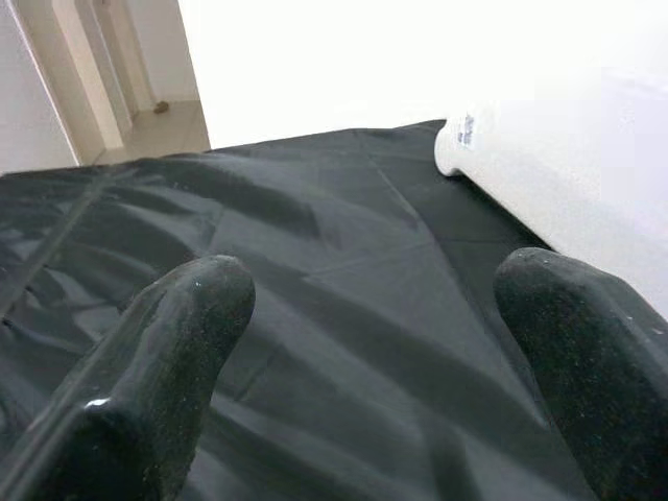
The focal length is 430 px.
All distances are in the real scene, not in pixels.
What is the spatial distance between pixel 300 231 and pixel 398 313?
5.42 inches

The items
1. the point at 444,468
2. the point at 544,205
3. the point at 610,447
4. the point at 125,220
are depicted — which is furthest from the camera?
the point at 125,220

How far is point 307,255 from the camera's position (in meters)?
0.344

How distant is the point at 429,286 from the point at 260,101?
418mm

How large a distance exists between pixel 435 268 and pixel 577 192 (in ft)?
0.357

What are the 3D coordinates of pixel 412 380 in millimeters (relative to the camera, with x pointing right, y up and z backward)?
(41, -73, -231)

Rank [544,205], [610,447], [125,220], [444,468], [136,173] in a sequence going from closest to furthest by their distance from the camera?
[610,447] < [444,468] < [544,205] < [125,220] < [136,173]

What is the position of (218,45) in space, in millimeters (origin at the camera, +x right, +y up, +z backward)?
(-156, 266, -559)

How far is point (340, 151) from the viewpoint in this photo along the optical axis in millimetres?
556

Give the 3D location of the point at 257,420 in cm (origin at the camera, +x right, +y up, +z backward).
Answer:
(-4.0, -8.7, -21.1)

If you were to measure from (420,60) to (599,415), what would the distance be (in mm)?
619

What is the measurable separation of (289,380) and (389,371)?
0.056 metres

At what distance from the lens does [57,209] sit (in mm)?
450

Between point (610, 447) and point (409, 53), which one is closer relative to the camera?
point (610, 447)

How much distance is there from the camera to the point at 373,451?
0.641ft

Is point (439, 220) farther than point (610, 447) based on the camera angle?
Yes

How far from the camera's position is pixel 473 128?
40.8cm

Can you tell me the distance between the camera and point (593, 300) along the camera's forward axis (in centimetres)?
7.0

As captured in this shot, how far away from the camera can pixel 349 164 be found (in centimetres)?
51.6

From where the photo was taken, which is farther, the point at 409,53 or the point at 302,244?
the point at 409,53

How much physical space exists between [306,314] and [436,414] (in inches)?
4.16

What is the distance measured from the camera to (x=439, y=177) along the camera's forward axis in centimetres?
47.2

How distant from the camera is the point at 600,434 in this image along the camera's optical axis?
0.219 ft
